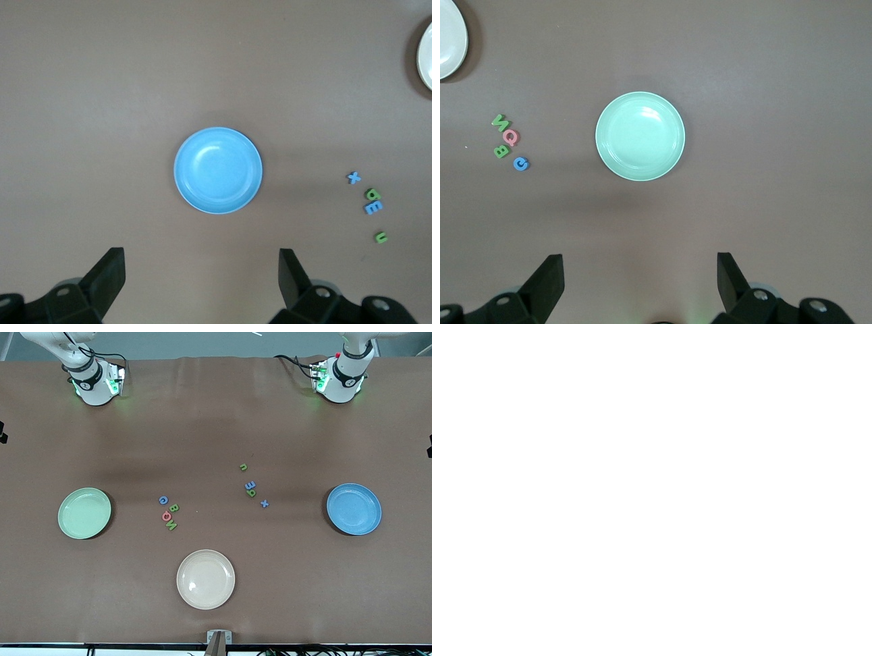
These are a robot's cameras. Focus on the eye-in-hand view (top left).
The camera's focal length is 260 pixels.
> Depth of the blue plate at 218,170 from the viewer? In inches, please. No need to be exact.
Around 24 inches.
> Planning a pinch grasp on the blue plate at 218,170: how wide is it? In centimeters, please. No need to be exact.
I'd put it at 20 centimeters.
